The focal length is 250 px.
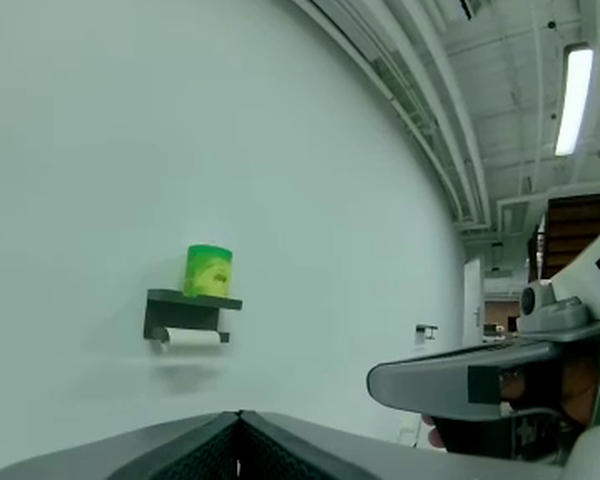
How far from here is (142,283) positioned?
0.413 metres

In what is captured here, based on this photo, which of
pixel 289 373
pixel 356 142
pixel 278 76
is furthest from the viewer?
pixel 356 142

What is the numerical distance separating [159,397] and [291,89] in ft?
3.451

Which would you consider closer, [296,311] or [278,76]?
[296,311]

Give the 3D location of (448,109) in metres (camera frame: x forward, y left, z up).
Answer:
(1.869, -1.188, 1.036)

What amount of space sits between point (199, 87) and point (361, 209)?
82.0 cm

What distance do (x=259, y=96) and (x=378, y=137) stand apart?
980mm

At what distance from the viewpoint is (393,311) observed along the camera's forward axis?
1337mm

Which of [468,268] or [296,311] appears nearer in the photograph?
[296,311]

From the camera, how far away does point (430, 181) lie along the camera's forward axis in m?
2.569

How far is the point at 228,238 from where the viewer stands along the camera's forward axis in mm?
586

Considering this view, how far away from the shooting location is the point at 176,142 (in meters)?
0.517

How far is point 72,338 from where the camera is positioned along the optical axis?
0.294 m

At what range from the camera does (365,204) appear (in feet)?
3.941

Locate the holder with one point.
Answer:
[193, 308]

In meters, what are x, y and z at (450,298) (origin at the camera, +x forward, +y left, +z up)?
(2.861, -1.815, -0.635)

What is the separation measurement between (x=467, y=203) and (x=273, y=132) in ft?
11.030

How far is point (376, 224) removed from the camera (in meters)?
1.276
